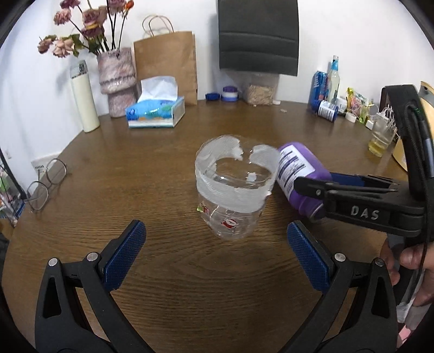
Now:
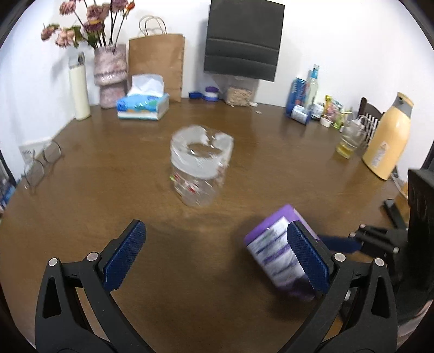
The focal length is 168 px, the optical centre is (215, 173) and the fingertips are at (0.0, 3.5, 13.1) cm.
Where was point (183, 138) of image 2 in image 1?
[210, 153]
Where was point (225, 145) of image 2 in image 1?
[268, 159]
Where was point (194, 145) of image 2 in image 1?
[224, 160]
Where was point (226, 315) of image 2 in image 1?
out of view
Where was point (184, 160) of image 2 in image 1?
[215, 187]
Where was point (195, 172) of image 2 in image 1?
[231, 203]
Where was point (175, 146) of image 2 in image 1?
[201, 167]
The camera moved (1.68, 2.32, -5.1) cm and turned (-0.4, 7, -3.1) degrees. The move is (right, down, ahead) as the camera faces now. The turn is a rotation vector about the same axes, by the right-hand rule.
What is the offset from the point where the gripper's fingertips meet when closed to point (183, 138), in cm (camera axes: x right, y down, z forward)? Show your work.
In image 1: (210, 153)
Lens distortion: too large to triangulate
Estimated depth ≈ 19.3 cm
Right of the camera = (x − centre x) × depth ÷ focal length = (183 − 215) × 19.3 ÷ 168 = -3.7 cm
Down from the camera = (y − centre y) × depth ÷ focal length = (138 − 173) × 19.3 ÷ 168 = -4.0 cm
From the fingertips = (right, down, depth) − fingertips = (-3.7, -4.0, 19.3) − (0.0, 3.5, 13.1) = (-3.7, -7.5, 6.2) cm
Between the fingers? no
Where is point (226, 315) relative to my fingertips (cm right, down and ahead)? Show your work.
In image 1: out of view, so can't triangulate
Estimated depth ≈ 12.1 cm
Right of the camera ≈ 1.0 cm
Down from the camera ≈ 14.2 cm
From the fingertips = (right, down, depth) − fingertips = (1.0, 14.2, 12.1) − (0.0, 3.5, 13.1) = (1.0, 10.7, -1.0) cm
Between the fingers? no
